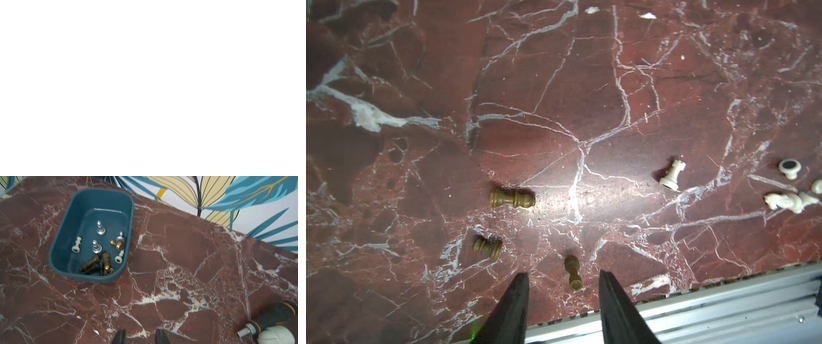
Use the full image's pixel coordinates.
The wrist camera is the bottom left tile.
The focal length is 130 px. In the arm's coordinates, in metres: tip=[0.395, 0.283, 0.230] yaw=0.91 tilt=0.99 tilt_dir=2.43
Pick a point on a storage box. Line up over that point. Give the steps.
Storage box: pixel (97, 277)
Spot straight below the gripper: (132, 341)
Offset right in the image ≈ -0.075 m
Offset up in the image ≈ 0.101 m
Image right, in the arm's axes = (cos(yaw), sin(yaw)) = (cos(0.91), sin(0.91)) = (0.614, 0.790)
Image up, in the arm's axes = (-sin(yaw), cos(yaw)) = (-0.790, 0.614)
Move = offset right × image right + offset up × image up = -0.075 × (0.614, 0.790) + 0.101 × (-0.790, 0.614) = (-0.126, 0.003) m
New position = tip + move = (0.395, 0.283) + (-0.126, 0.003) = (0.269, 0.286) m
Length of the move = √((-0.126)² + 0.003²) = 0.126 m
Lined up to begin with (within 0.02 m)? 0.126 ≥ 0.02, so no
